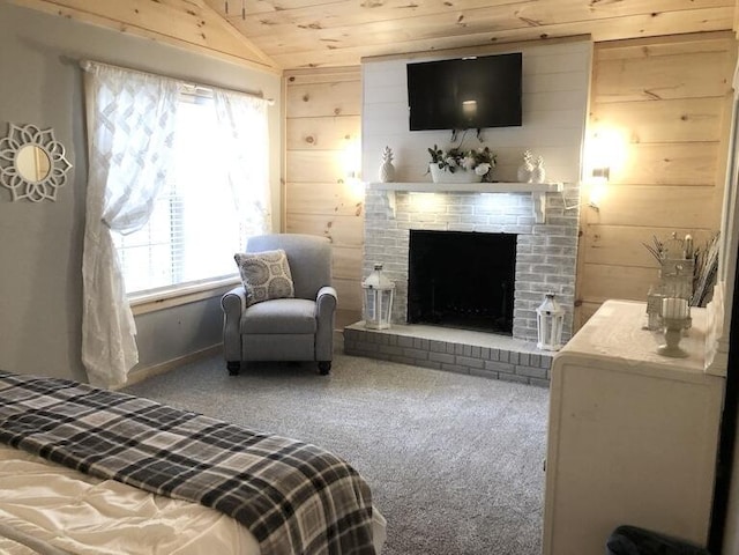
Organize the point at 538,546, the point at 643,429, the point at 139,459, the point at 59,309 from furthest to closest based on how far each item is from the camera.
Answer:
the point at 59,309 → the point at 538,546 → the point at 643,429 → the point at 139,459

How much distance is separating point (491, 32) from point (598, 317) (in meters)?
2.55

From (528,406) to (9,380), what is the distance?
285 centimetres

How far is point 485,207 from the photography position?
15.3 ft

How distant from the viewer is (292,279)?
485 centimetres

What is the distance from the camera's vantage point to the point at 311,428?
348 centimetres

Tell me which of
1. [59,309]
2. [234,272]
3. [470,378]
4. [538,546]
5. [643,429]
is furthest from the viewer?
[234,272]

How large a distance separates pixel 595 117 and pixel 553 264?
3.42 feet

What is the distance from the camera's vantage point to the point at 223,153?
4.88 m

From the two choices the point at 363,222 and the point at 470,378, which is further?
the point at 363,222

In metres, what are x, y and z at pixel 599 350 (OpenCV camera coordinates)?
(0.76, 0.24, 2.06)

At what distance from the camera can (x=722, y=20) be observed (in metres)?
3.73

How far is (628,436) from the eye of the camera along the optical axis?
1.98 metres

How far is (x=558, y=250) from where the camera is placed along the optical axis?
4.43 metres

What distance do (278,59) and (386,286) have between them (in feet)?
6.97

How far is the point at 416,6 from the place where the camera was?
4.13m

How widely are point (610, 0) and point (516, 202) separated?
1424mm

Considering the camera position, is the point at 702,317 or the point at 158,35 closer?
the point at 702,317

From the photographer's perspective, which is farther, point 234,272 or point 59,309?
point 234,272

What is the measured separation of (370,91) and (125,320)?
8.35ft

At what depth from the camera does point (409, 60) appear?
15.6 ft

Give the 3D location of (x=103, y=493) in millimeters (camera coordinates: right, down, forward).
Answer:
(-612, 496, 1433)

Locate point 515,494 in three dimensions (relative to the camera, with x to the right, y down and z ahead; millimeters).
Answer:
(649, 962, 2766)
